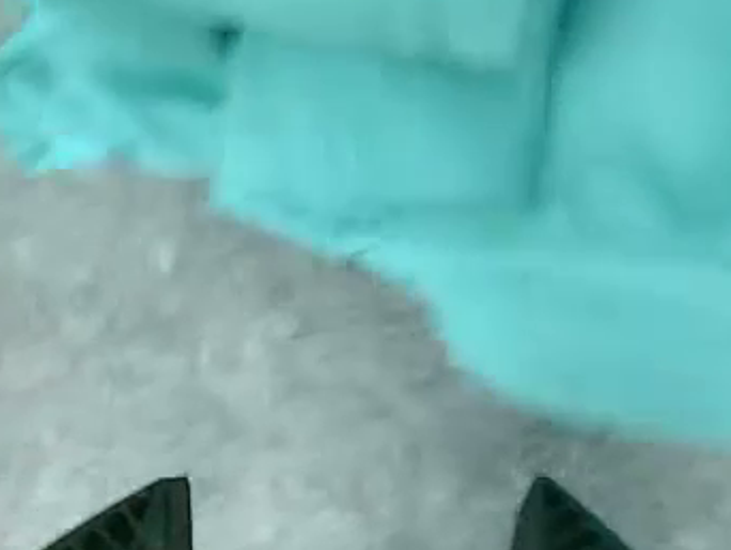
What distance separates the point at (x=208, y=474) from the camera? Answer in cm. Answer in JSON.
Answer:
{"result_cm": 21.4}
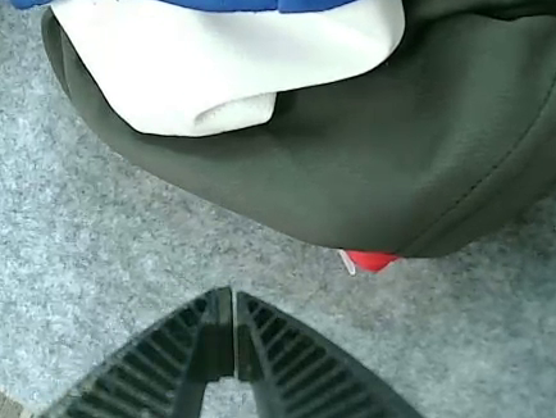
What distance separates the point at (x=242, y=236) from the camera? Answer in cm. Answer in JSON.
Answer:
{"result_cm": 21.4}
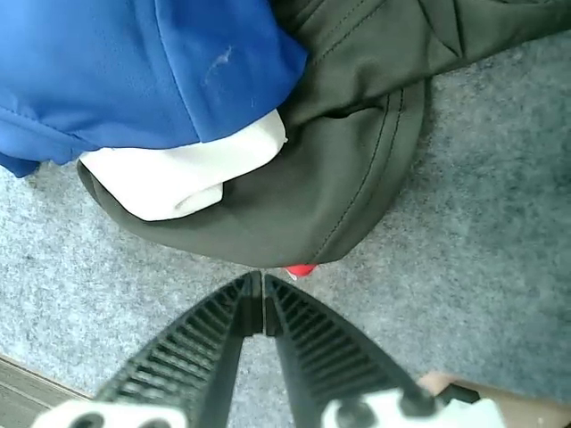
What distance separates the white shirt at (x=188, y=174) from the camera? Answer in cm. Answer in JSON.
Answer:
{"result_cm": 18.0}
